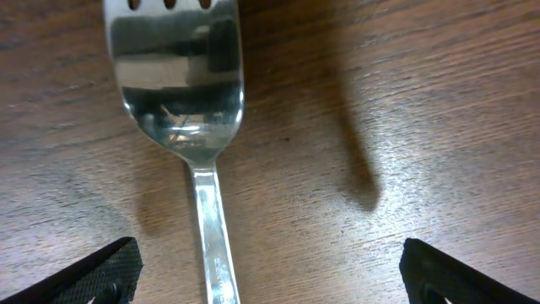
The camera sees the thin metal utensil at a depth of 6 cm.
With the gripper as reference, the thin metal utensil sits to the left.
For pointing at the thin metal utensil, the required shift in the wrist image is up.
